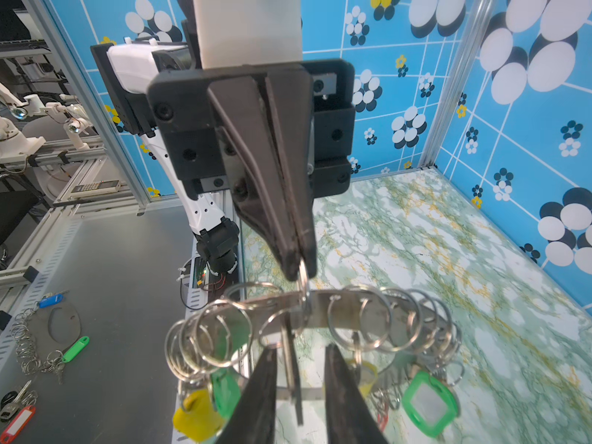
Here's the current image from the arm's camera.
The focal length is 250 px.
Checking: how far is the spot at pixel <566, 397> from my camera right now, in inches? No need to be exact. 17 in
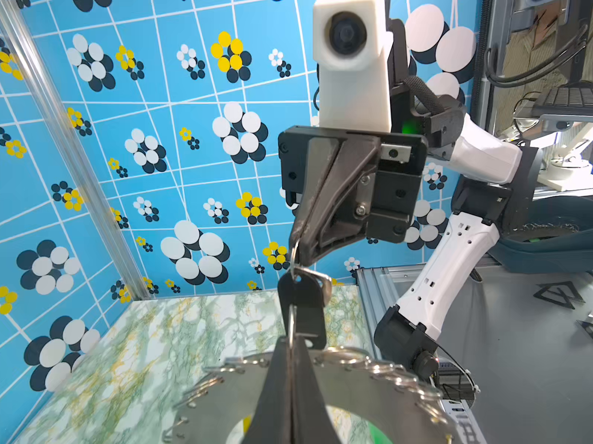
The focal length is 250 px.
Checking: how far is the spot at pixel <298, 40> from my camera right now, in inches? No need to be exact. 20 in
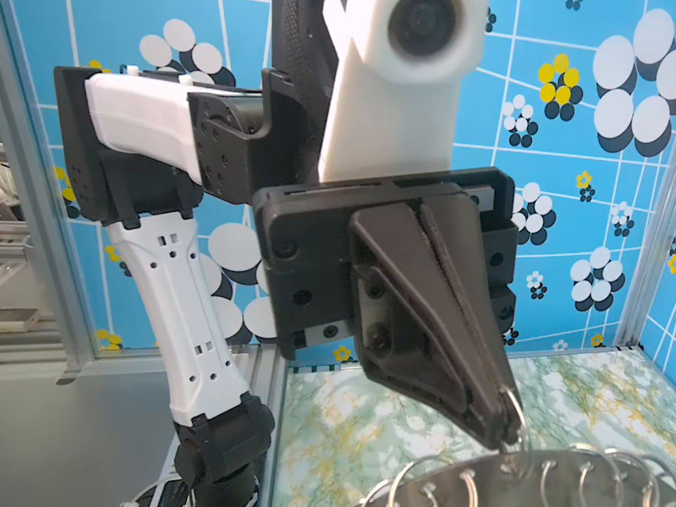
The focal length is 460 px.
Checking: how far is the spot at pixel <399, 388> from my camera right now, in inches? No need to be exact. 6 in
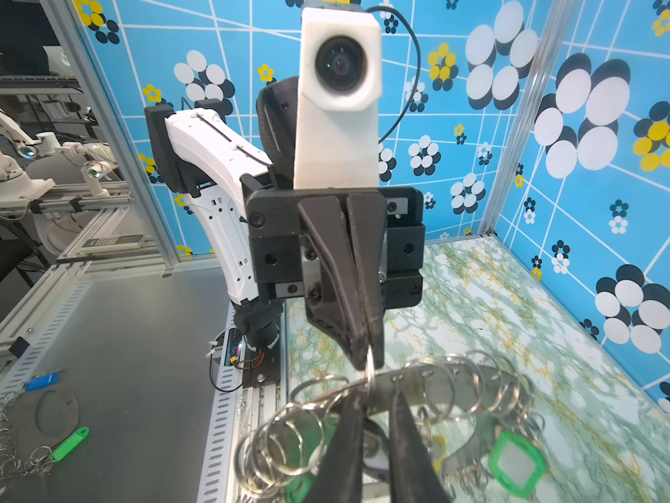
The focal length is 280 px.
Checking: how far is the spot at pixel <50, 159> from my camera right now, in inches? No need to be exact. 49 in
